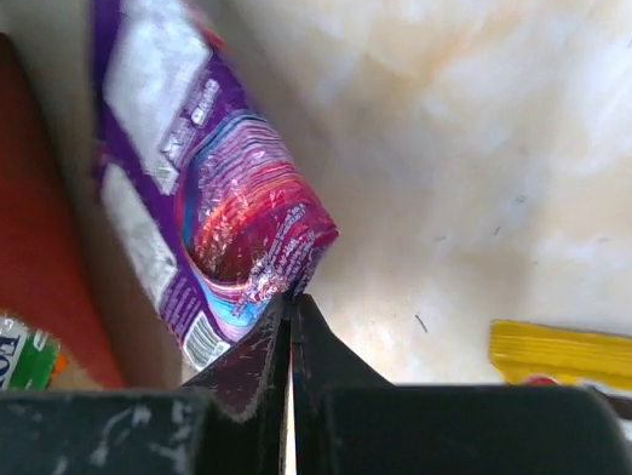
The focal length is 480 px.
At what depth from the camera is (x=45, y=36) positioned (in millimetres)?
292

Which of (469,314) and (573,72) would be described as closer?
(573,72)

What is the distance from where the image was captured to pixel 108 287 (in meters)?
0.28

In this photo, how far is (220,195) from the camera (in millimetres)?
159

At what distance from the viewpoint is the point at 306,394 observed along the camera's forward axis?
7.4 cm

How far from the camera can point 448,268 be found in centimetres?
16.8

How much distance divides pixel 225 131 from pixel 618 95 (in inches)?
4.69

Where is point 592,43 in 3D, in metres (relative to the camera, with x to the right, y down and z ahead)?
(0.080, -0.056, 0.138)

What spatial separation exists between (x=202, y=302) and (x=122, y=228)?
2.55 inches

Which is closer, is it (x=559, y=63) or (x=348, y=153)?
(x=559, y=63)

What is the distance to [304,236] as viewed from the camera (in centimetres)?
13.8

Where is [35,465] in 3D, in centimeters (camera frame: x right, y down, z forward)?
(-1.8, 1.5, 3.0)

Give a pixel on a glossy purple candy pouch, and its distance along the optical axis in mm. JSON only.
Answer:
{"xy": [208, 188], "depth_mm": 164}

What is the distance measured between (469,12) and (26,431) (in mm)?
167

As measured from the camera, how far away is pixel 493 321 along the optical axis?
0.529ft

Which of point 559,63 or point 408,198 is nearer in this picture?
point 559,63

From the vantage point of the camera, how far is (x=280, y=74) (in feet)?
0.65

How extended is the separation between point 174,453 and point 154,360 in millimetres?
254
